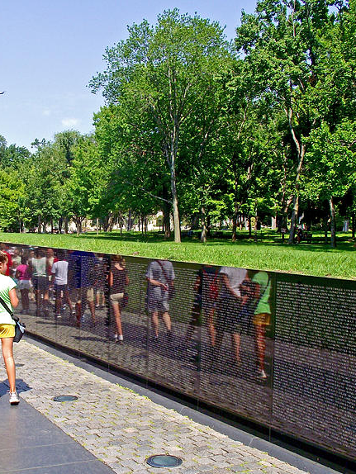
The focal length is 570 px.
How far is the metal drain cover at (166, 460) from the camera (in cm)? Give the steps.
Opposite edges: (145, 461), (182, 461)
True size ~ 36.5 cm
Apparent size = 182 - 145 = 37 px
Distance from the camera = focal length * true size / apparent size = 570 * 36.5 / 37 = 562.3 cm
